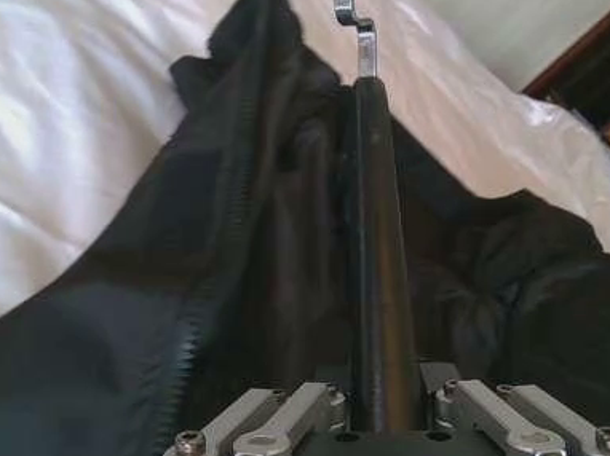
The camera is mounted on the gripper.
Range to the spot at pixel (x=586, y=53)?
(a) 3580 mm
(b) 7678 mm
(a) 3580 mm

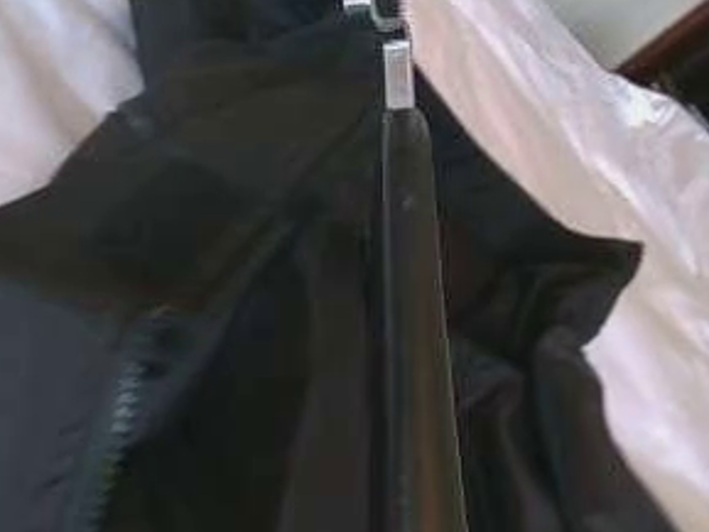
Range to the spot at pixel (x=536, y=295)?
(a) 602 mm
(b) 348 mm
(a) 602 mm

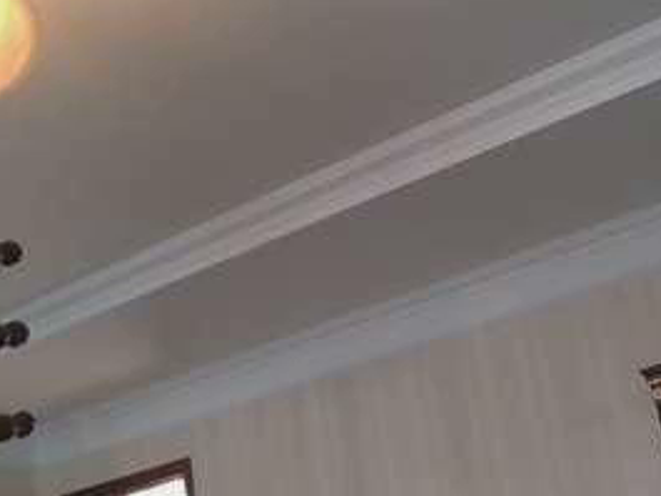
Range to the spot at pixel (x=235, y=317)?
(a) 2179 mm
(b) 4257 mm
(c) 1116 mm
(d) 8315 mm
(b) 4257 mm

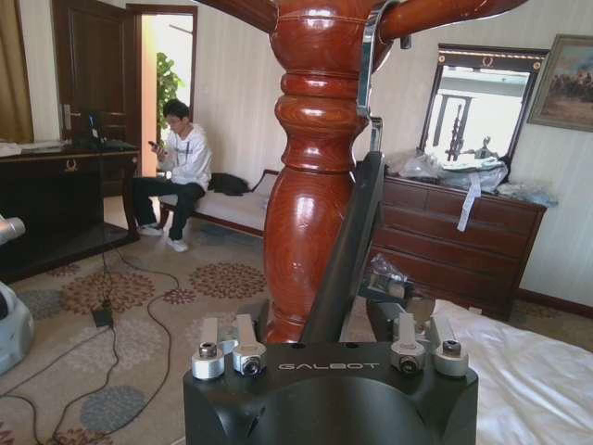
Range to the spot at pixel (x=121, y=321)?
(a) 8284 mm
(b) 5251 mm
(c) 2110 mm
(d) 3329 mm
(c) 2110 mm

